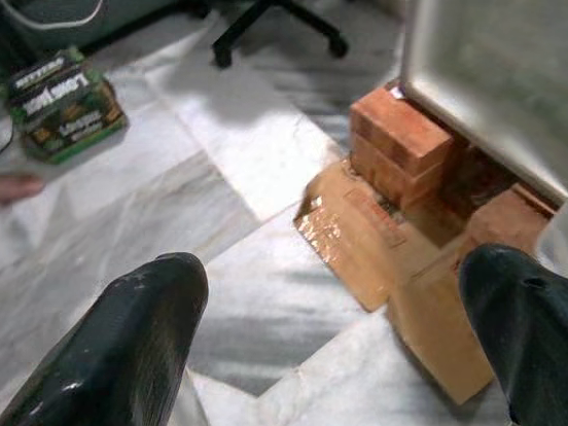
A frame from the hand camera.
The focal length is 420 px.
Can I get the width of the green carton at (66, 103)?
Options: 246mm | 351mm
246mm
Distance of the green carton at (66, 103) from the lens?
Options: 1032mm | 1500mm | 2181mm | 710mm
1032mm
